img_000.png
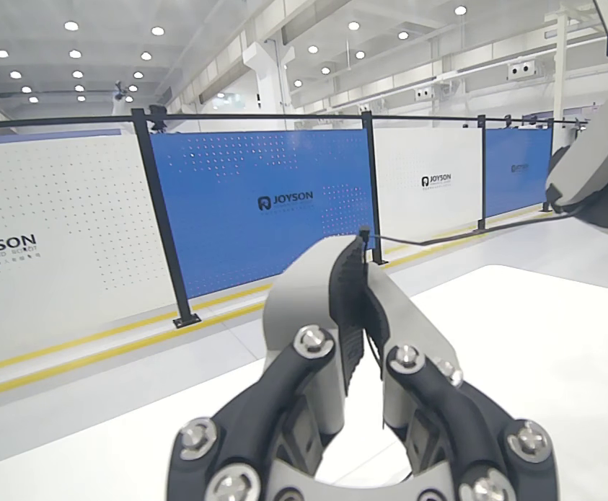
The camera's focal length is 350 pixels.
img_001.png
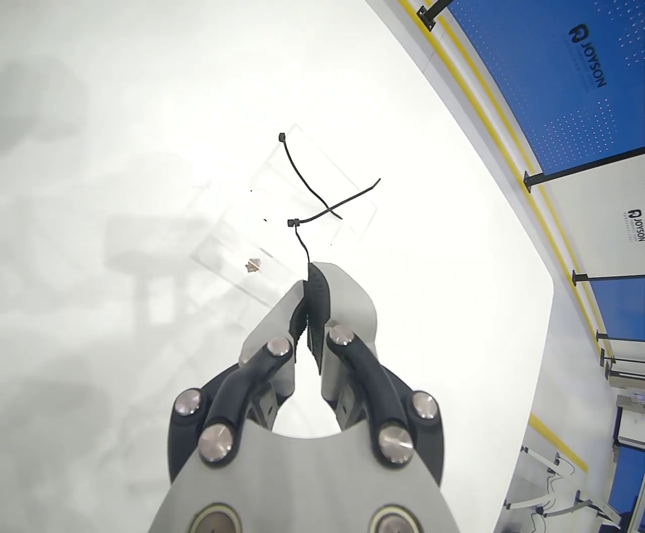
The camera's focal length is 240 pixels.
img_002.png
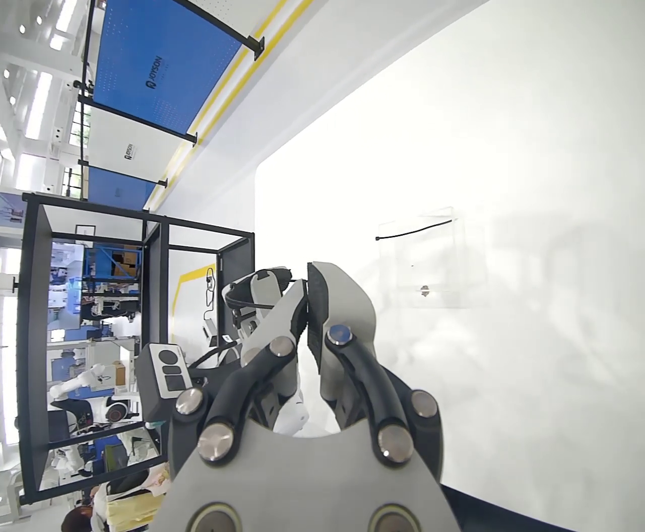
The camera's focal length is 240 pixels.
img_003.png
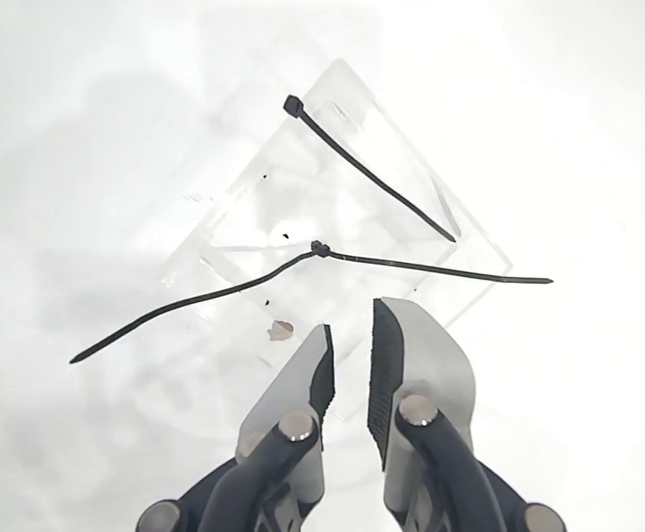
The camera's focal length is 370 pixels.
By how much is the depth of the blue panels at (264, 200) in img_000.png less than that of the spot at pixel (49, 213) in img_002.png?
3 feet.
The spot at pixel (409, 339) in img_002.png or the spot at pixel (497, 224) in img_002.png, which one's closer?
The spot at pixel (497, 224) in img_002.png.
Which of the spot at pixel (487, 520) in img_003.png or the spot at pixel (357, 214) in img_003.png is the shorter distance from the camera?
The spot at pixel (487, 520) in img_003.png.
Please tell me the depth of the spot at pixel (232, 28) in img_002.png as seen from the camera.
About 6 feet.
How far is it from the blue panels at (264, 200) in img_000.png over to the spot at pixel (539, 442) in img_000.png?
About 7 feet.
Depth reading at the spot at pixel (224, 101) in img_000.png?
About 22 feet.
